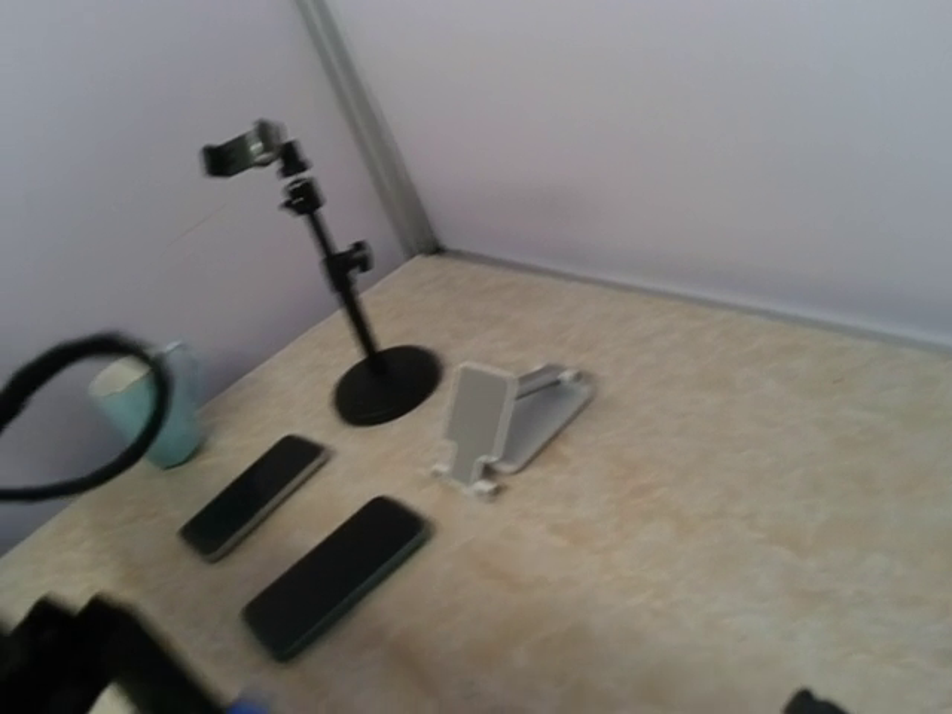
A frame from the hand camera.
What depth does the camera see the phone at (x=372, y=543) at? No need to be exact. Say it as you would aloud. five hundred fifty-six millimetres
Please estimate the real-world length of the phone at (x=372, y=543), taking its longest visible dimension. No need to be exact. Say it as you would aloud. one hundred forty-seven millimetres
